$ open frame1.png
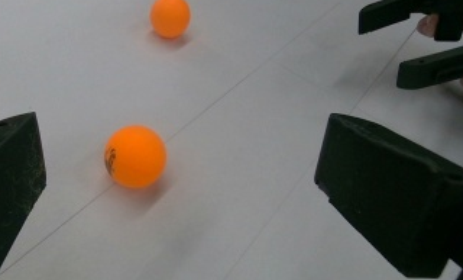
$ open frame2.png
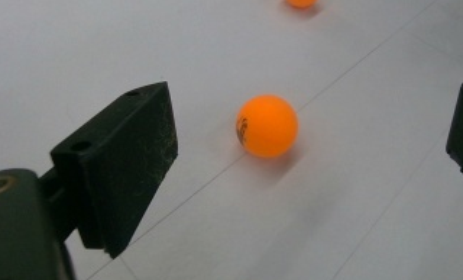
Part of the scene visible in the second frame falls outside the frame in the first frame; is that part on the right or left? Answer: left
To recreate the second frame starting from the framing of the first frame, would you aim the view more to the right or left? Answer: left
